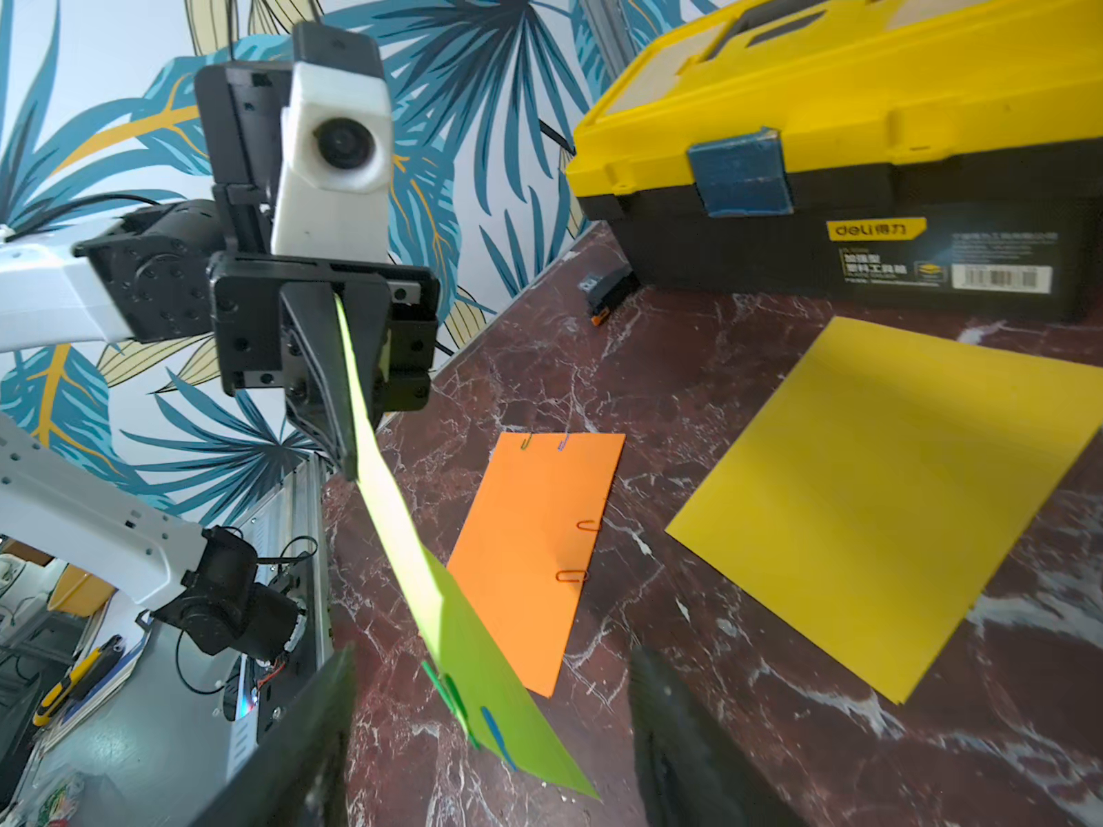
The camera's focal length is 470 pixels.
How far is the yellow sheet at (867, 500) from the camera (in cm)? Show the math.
Actual size: about 20.8 cm
Opposite edges: (783, 618), (979, 346)
Size in pixels = sqrt((979 - 783)^2 + (618 - 346)^2) = 335 px
Distance = focal length * actual size / size in pixels = 470 * 20.8 / 335 = 29.2 cm
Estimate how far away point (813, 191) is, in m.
0.299
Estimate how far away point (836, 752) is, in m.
0.231
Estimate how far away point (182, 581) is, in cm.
41.3
